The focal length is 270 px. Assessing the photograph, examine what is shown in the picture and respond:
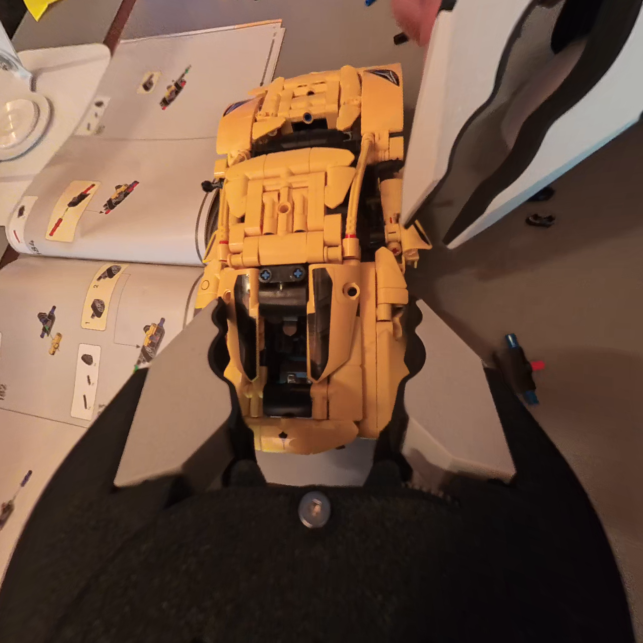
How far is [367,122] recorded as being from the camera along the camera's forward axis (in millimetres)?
151

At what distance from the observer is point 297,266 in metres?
0.127

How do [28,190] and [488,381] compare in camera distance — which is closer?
[488,381]

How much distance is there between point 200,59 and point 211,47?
16 millimetres

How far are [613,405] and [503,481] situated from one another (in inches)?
5.74

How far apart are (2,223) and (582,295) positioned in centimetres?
48.4

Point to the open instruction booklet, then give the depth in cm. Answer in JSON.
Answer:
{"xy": [146, 156], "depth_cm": 23.6}

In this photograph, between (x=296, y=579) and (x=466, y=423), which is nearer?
(x=296, y=579)

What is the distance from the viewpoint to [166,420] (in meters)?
0.070

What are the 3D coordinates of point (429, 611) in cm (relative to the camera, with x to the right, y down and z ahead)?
(1.6, 4.2, 3.9)

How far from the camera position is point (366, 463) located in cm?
16.1

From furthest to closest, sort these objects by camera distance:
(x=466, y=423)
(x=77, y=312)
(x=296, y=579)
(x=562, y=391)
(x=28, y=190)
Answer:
(x=28, y=190)
(x=77, y=312)
(x=562, y=391)
(x=466, y=423)
(x=296, y=579)

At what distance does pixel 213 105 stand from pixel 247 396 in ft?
0.883

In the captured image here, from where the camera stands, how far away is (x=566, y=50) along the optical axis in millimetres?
97

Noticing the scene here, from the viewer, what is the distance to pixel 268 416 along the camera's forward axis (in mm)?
130

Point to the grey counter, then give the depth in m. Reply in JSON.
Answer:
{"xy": [521, 295], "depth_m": 0.166}

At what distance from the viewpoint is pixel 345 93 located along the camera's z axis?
0.524 ft

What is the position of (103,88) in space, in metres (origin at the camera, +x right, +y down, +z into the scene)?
(-0.228, -0.245, 0.283)

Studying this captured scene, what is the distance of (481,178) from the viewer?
18.7cm
